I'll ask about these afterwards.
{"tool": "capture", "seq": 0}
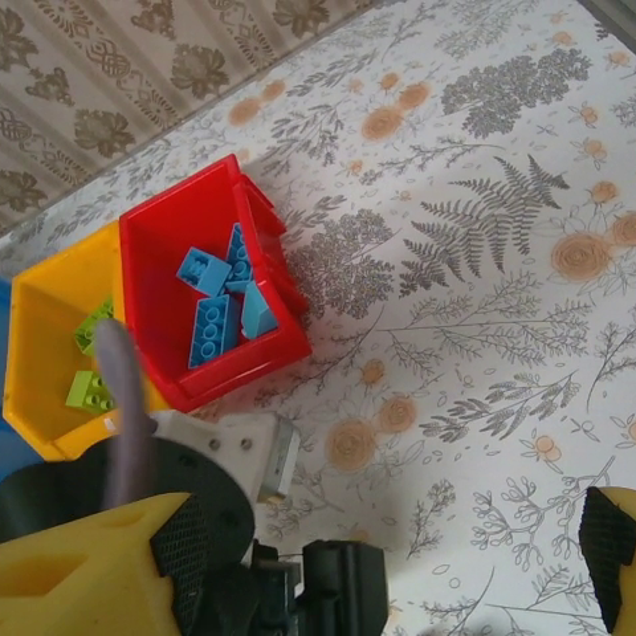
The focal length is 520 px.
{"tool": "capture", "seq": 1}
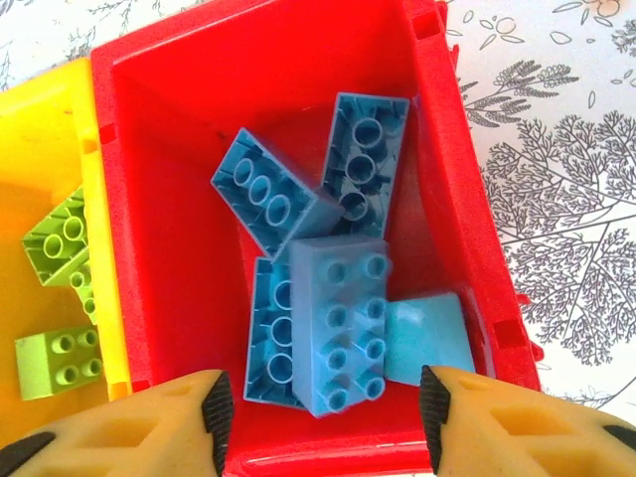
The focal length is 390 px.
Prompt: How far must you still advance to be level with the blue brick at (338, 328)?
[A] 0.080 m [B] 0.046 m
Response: [B] 0.046 m

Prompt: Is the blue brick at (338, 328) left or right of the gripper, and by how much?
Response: Right 0.006 m

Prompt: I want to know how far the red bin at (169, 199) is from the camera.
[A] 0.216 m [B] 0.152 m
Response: [B] 0.152 m

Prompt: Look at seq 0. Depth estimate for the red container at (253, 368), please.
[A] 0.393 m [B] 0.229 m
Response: [A] 0.393 m

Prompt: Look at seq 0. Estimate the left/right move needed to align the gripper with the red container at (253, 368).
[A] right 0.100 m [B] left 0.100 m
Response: [B] left 0.100 m

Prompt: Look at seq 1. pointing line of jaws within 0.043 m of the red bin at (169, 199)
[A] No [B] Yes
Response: [A] No

